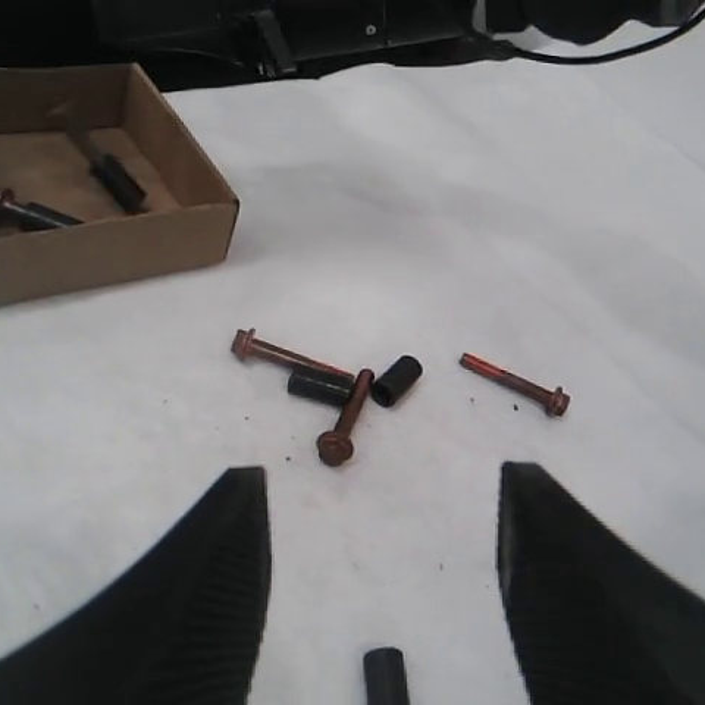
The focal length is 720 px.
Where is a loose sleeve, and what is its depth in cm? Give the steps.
Position in the image: (387, 679)
Edge pixels: (365, 679), (406, 674)
Size in pixels = sqrt((406 - 365)^2 + (679 - 674)^2) = 41 px
True size ≈ 1.7 cm
Distance = focal length * true size / size in pixels = 720 * 1.7 / 41 = 29.9 cm
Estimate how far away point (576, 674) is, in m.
0.082
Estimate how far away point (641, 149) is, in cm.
81.4
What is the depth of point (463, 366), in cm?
47.4
